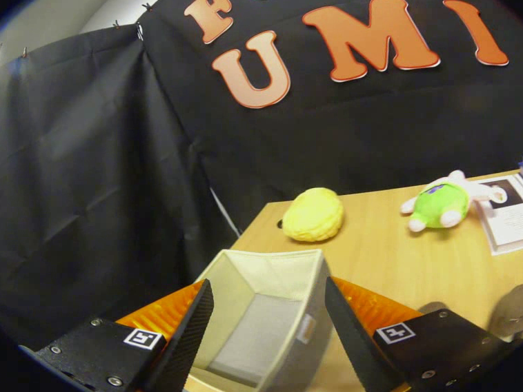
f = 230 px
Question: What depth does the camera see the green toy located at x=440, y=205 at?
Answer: 35.0 cm

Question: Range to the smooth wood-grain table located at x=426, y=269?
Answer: 33.0 cm

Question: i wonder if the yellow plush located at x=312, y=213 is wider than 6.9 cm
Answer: yes

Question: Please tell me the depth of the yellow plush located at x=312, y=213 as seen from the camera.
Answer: 52.9 cm

